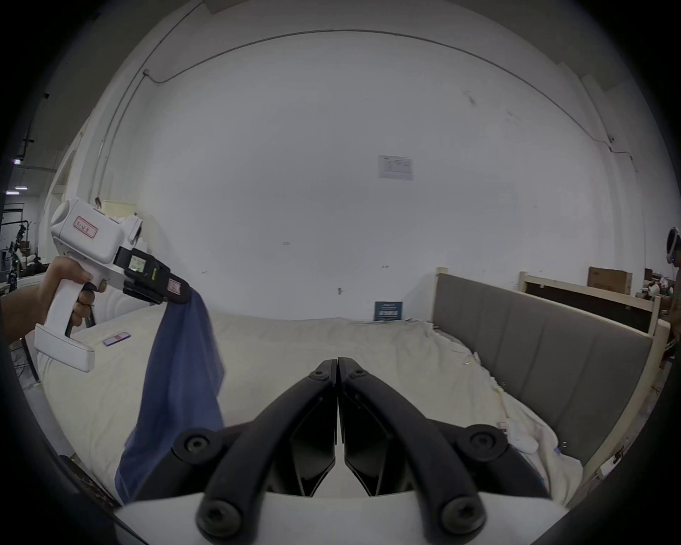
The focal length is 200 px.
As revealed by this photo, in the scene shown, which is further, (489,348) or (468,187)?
(468,187)

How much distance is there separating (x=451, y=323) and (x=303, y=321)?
82.8 centimetres

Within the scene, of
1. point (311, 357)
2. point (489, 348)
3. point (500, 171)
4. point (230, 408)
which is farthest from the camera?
point (500, 171)

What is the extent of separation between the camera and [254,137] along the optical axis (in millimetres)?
1141

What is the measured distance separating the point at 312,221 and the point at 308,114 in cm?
80.2

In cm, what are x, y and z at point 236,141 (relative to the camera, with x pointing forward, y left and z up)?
(114.3, 76.9, 96.6)

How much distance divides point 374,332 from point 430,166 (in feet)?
3.658

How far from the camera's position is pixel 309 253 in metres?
1.224

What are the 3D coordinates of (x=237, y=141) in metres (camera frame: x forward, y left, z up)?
(1.143, 0.760, 0.963)

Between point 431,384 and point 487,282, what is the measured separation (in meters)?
1.076

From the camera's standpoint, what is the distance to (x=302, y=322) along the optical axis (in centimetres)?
115.0

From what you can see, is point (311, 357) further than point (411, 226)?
No

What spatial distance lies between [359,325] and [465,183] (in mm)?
1195

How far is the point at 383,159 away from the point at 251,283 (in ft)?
3.879

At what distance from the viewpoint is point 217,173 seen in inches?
46.21

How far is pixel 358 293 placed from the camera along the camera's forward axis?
4.080 ft

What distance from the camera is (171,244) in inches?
48.84

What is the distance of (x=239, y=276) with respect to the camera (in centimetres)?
124.8

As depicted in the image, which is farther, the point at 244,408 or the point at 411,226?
the point at 411,226

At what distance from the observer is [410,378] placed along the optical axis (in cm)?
57.7

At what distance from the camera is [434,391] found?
1.624 feet

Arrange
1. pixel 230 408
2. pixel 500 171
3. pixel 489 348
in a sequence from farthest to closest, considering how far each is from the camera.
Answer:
pixel 500 171, pixel 489 348, pixel 230 408

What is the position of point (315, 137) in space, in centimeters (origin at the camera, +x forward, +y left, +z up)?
(114.0, 16.9, 89.8)
